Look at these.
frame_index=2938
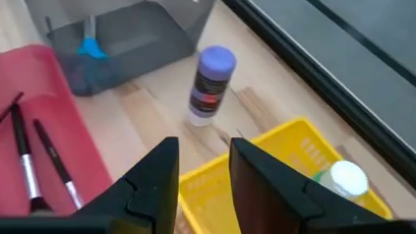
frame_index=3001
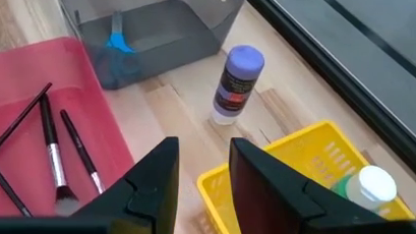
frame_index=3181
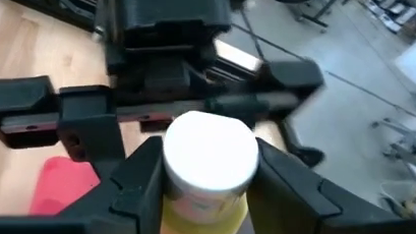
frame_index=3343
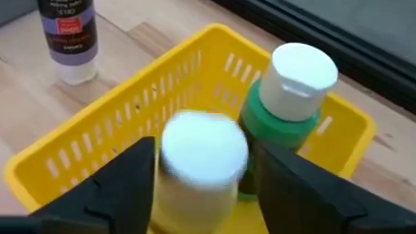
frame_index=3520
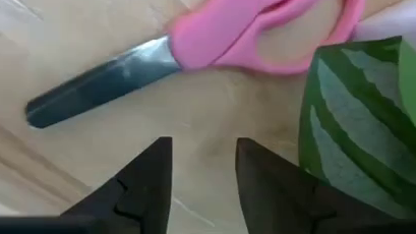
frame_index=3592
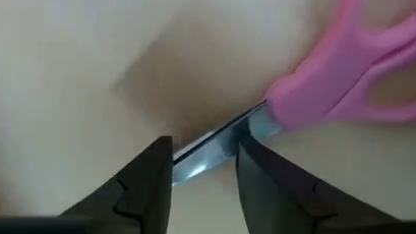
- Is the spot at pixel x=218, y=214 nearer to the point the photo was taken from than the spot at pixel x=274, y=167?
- No
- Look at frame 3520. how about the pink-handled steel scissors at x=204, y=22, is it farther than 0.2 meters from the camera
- No
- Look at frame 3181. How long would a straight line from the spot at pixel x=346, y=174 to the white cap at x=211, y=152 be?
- It comes to 2.902 meters.
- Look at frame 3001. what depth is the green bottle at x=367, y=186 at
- About 0.252 meters.
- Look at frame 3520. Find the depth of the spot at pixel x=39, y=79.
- Looks like 0.095 meters.
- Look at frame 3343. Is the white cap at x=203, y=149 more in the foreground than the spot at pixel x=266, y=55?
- Yes
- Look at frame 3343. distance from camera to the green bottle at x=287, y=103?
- Estimated at 0.139 meters.
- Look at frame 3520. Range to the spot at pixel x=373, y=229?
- The depth is 0.046 meters.
